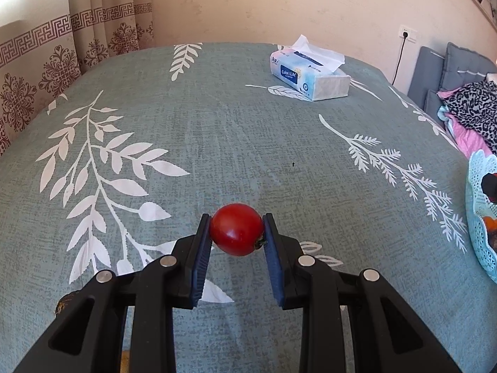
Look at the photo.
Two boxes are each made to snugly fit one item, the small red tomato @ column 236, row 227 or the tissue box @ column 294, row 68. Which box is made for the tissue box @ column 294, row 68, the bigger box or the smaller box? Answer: the bigger box
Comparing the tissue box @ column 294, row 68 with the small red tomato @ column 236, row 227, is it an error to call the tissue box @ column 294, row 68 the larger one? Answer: no
